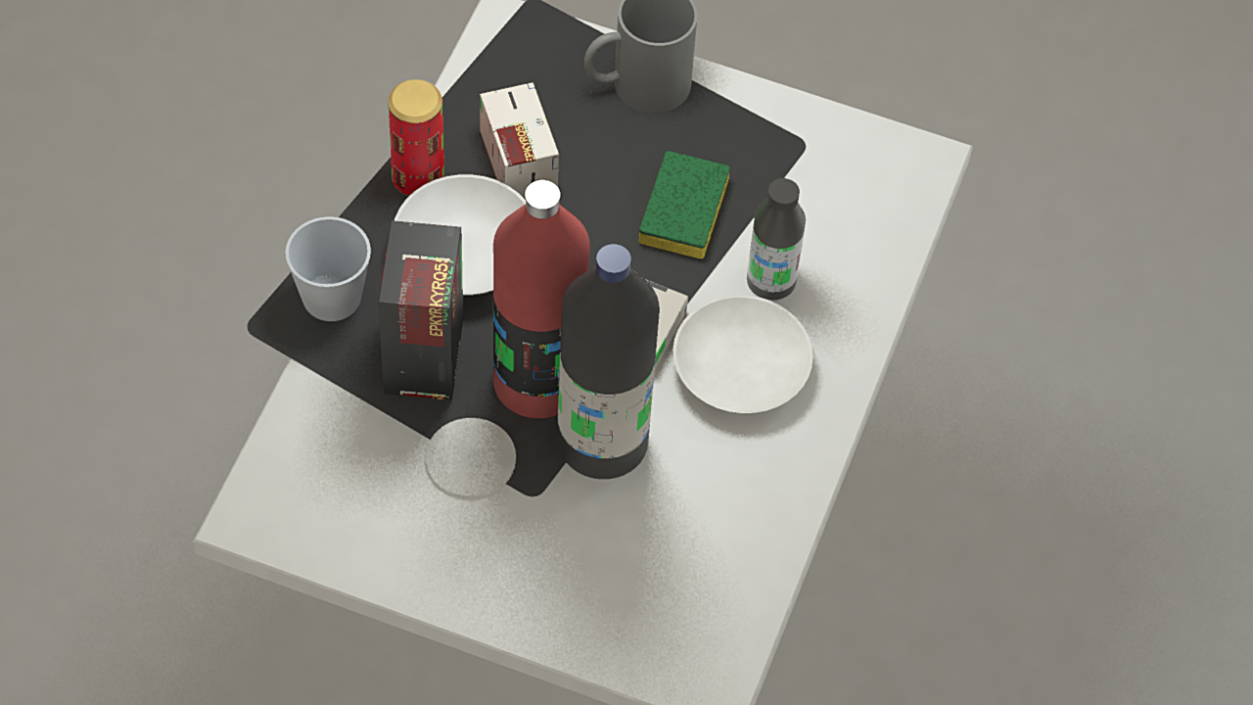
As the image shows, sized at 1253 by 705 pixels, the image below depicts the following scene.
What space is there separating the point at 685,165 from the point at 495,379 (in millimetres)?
319

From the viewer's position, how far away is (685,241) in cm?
291.3

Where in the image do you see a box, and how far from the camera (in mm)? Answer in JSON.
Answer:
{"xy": [518, 137], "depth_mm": 2925}

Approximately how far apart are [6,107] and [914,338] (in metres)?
1.245

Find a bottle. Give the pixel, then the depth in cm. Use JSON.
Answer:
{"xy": [776, 242], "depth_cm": 282.4}

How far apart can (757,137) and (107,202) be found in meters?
1.139

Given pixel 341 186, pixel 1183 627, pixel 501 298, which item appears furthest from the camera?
pixel 341 186

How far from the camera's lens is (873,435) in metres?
3.666

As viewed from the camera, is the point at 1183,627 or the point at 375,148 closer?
the point at 1183,627

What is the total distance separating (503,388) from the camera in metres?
2.807

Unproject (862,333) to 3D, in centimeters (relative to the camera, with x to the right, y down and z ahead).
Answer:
(23.4, -1.9, 289.2)

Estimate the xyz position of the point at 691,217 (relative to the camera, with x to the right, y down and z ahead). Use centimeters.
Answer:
(6.5, -13.5, 292.8)

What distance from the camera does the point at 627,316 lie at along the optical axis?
8.473ft

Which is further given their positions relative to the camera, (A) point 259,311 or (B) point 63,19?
(B) point 63,19

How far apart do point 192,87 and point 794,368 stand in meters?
1.353

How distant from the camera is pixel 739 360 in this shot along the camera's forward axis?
286.5 cm

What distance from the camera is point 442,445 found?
9.186 ft

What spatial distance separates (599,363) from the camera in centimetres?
261.7

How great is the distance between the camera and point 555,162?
9.603ft
